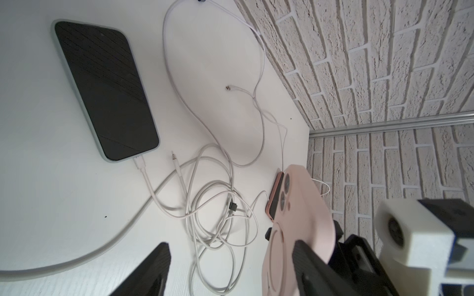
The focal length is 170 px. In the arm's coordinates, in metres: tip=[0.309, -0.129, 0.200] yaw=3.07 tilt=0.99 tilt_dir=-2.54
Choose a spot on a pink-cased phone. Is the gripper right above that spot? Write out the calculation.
Pink-cased phone: at (316, 223)
Where the gripper would land: (120, 202)
Gap right in the picture ≈ 0.027 m
Gap up in the picture ≈ 0.013 m (as if seen from straight overhead; perspective puts the point's pixel below the landing spot)
Picture right, in the arm's axes = (cos(yaw), sin(yaw)) = (cos(3.07), sin(3.07)) = (-0.997, 0.072)
Picture up, in the arm's axes = (-sin(yaw), cos(yaw)) = (-0.072, -0.997)
Move = gap right × picture right + gap up × picture up = 0.027 × (-0.997, 0.072) + 0.013 × (-0.072, -0.997) = (-0.028, -0.011) m
New position = tip + move = (0.309, -0.129) + (-0.028, -0.011) = (0.281, -0.140) m
Distance to move = √((-0.028)² + (-0.011)²) = 0.030 m
Lined up (within 0.02 m)? 0.030 ≥ 0.02, so no
